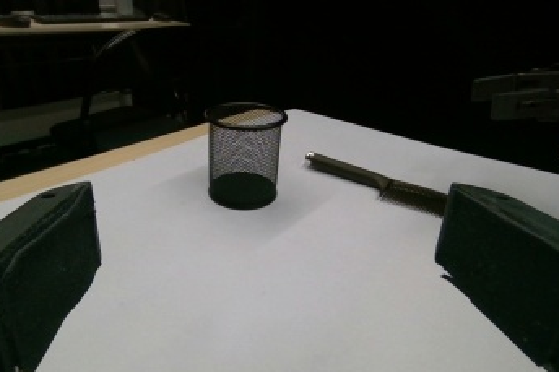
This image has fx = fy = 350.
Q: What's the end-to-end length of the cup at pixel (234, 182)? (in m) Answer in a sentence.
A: Measured along its longest side, the cup at pixel (234, 182) is about 0.126 m.
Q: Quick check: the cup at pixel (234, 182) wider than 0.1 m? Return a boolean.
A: False
